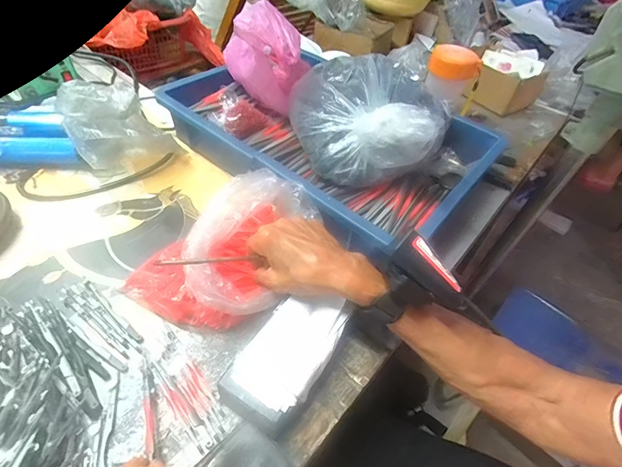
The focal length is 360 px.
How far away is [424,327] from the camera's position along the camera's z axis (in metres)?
0.31

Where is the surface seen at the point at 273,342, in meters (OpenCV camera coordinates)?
(-0.034, 0.096, 0.320)

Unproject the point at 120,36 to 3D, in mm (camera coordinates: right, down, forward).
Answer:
(-396, -408, 747)

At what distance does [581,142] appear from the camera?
2.061 feet

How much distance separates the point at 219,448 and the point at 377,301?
6.88 inches

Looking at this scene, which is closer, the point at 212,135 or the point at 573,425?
the point at 573,425

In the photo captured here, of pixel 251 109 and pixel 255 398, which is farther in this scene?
pixel 251 109

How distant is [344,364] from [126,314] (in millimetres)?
227

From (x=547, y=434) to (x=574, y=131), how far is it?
0.56 metres

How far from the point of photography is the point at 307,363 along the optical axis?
1.013 feet

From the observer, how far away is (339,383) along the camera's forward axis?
34.4 cm

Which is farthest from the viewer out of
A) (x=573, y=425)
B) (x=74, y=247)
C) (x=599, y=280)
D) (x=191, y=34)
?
(x=599, y=280)

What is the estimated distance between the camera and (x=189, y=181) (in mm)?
503

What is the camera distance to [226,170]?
1.747 ft

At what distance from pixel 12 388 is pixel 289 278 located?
240mm

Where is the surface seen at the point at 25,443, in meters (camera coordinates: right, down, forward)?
(-0.214, 0.158, 0.270)

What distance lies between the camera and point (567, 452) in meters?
0.28

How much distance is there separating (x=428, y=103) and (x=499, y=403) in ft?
1.06

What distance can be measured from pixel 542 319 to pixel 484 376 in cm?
87.5

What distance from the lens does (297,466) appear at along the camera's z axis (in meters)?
0.29

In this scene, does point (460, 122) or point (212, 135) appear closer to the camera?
point (212, 135)

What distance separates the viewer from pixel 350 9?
2.432 ft

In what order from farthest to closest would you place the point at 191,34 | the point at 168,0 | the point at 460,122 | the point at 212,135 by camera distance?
1. the point at 191,34
2. the point at 168,0
3. the point at 460,122
4. the point at 212,135
